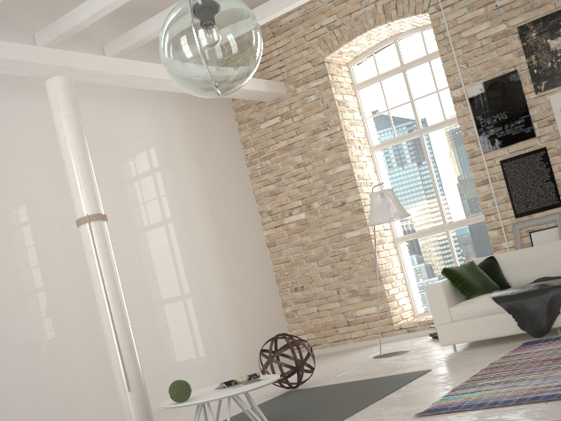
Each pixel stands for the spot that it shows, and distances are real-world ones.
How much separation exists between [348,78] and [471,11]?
199 cm

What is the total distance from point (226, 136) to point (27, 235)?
4.01 metres

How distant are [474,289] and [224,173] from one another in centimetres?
420

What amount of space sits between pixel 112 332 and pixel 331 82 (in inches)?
213

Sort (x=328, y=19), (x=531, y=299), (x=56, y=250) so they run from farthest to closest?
1. (x=328, y=19)
2. (x=56, y=250)
3. (x=531, y=299)

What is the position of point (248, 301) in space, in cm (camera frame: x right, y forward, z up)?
(-42, 1038, -120)

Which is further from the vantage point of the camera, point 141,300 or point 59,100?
point 141,300

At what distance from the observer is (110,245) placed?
6.37m

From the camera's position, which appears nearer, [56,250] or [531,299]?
[531,299]

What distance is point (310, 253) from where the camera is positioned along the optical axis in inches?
422

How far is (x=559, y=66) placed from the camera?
902cm

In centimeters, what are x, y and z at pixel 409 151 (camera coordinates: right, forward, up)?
(167, 1069, 77)

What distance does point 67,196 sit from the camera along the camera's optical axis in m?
8.19

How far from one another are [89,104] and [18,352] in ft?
10.1

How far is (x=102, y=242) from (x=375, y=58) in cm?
577

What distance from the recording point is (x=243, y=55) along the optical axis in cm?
369

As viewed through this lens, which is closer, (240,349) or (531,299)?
(531,299)

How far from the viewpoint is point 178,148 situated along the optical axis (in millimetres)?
10011

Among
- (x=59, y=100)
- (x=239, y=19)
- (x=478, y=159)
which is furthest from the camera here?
(x=478, y=159)

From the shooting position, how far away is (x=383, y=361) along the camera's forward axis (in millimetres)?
8196

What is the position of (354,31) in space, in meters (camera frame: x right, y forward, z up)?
(0.90, 10.25, 2.24)

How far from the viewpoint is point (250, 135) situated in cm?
1116

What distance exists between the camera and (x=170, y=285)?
30.1ft
